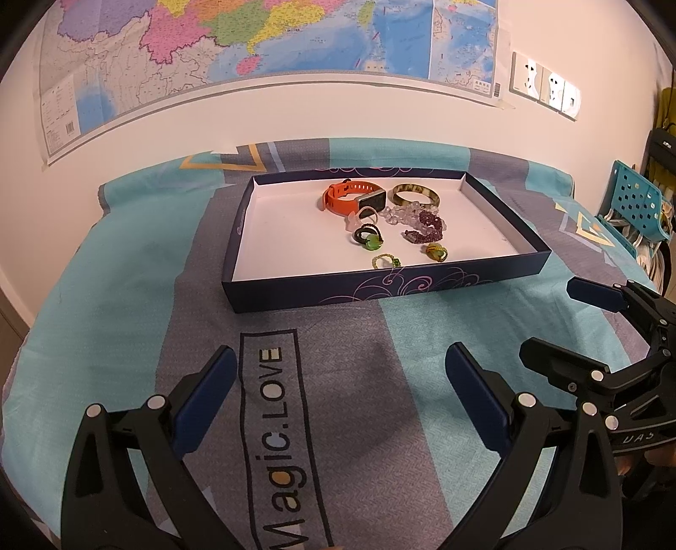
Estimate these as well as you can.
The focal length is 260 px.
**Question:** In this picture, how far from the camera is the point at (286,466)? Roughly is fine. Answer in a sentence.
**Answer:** Along the camera's viewing axis, the point at (286,466) is 11 centimeters out.

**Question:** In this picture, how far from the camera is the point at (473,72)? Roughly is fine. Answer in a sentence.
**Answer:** Along the camera's viewing axis, the point at (473,72) is 30 centimeters out.

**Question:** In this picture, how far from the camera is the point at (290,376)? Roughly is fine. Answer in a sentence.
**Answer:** Along the camera's viewing axis, the point at (290,376) is 15 centimeters out.

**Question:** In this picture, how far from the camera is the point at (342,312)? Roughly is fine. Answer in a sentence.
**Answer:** Along the camera's viewing axis, the point at (342,312) is 18 centimeters out.

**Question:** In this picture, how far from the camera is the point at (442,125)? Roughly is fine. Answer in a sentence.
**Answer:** Along the camera's viewing axis, the point at (442,125) is 37 centimeters out.

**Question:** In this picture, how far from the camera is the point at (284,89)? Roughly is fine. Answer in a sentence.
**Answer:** Along the camera's viewing axis, the point at (284,89) is 31 centimeters out.

